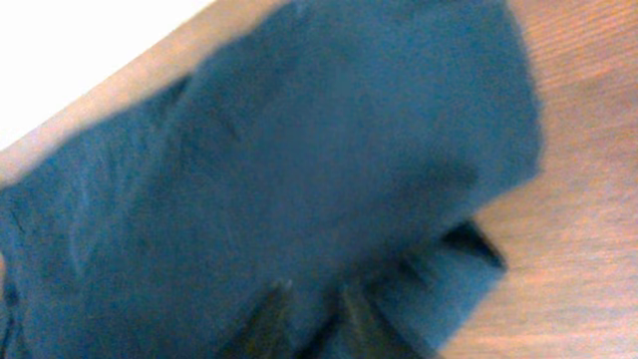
[request] From this vantage point, how far off is point (485,232)? Answer in mm. Return JSON.
[reply] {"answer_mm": 139}
[request] Any idea how far point (557,245) is from point (490,323)? Answer in mm. Return JSON.
[reply] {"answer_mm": 41}
[request] How far does the camera sit from point (404,124)? Answer in mm. Return JSON.
[reply] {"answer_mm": 157}
[request] I want to know how far point (478,197) is from the camera. Answer in mm. Return JSON.
[reply] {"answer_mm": 142}
[request] Please report the distance between the lens and point (490,323). Answer in mm. Return JSON.
[reply] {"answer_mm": 133}
[request] which one closer to camera, point (310,294) or point (557,245)? Return JSON.
[reply] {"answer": "point (557,245)"}
[request] At what distance from the camera does point (100,329) appear? Answer in mm. Return JSON.
[reply] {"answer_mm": 231}
